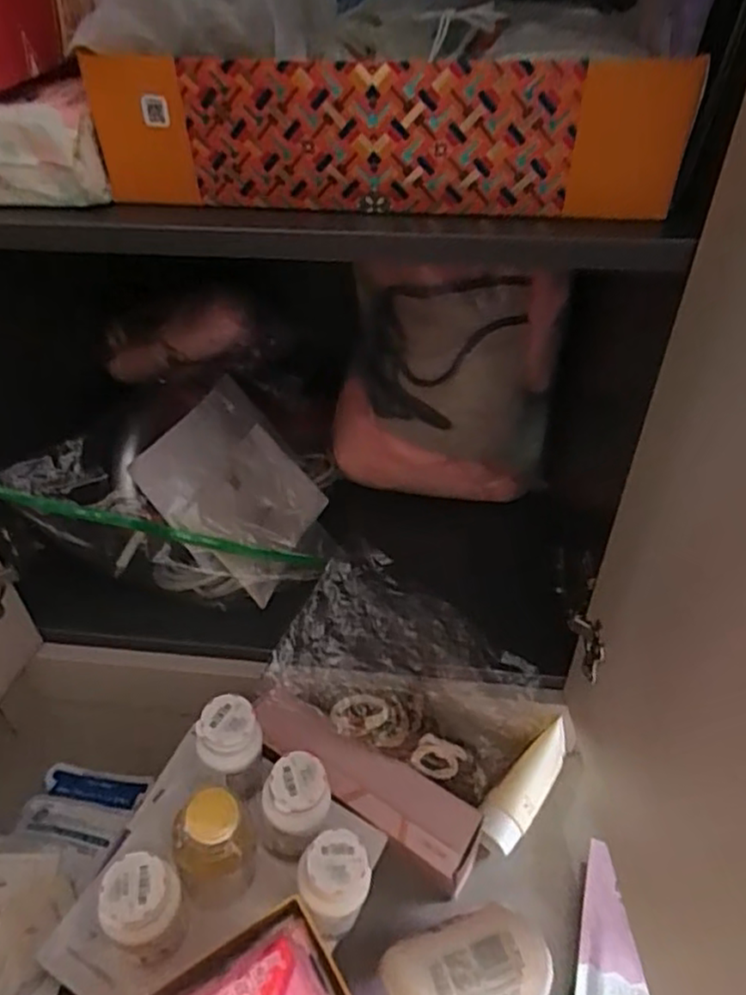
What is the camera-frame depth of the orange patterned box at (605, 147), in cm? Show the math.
Edges: (96, 132), (688, 140)
Real size across the line of sight ≈ 34.5 cm
Size in the image = sqrt((688 - 96)^2 + (140 - 132)^2) = 592 px
Focal length ≈ 650 px
Depth = focal length * real size / size in the image = 650 * 34.5 / 592 = 37.9 cm
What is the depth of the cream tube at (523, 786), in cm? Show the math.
Edges: (564, 718), (485, 849)
Real size across the line of sight ≈ 14.2 cm
Size in the image = sqrt((564 - 485)^2 + (849 - 718)^2) = 153 px
Depth = focal length * real size / size in the image = 650 * 14.2 / 153 = 60.3 cm
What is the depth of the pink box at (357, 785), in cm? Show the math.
Edges: (266, 690), (474, 864)
Real size across the line of sight ≈ 23.9 cm
Size in the image = sqrt((474 - 266)^2 + (864 - 690)^2) = 271 px
Depth = focal length * real size / size in the image = 650 * 23.9 / 271 = 57.3 cm
